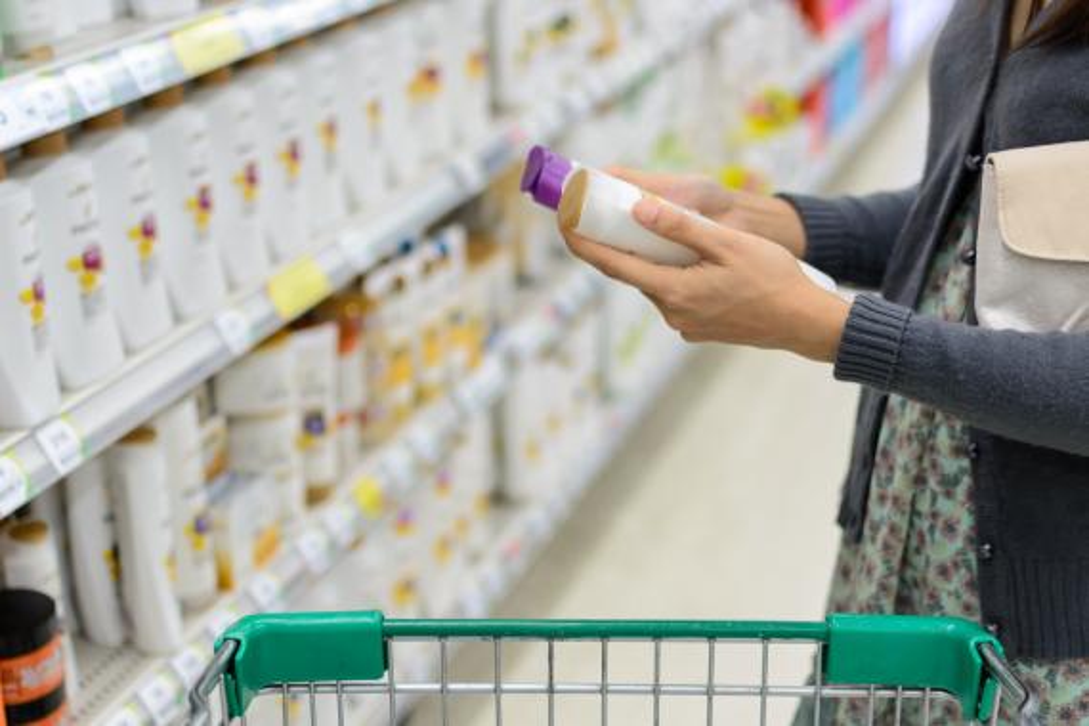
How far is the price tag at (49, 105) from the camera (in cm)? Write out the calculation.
Edges: (44, 76), (59, 128)
Actual size ~ 5.2 cm
Apparent size = sqrt((59 - 44)**2 + (128 - 76)**2) = 54 px
Focal length ~ 1420 px
Distance from the camera = focal length * actual size / apparent size = 1420 * 5.2 / 54 = 136.7 cm
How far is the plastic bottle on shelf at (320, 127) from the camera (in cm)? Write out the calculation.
Edges: (314, 43), (335, 229)
Actual size ~ 27.3 cm
Apparent size = sqrt((335 - 314)**2 + (229 - 43)**2) = 187 px
Distance from the camera = focal length * actual size / apparent size = 1420 * 27.3 / 187 = 207.3 cm
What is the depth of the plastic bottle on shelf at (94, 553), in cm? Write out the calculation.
Edges: (82, 464), (105, 647)
Actual size ~ 22.6 cm
Apparent size = sqrt((105 - 82)**2 + (647 - 464)**2) = 184 px
Distance from the camera = focal length * actual size / apparent size = 1420 * 22.6 / 184 = 174.4 cm
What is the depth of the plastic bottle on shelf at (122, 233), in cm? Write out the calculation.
Edges: (105, 114), (156, 340)
Actual size ~ 27.1 cm
Apparent size = sqrt((156 - 105)**2 + (340 - 114)**2) = 232 px
Distance from the camera = focal length * actual size / apparent size = 1420 * 27.1 / 232 = 165.9 cm
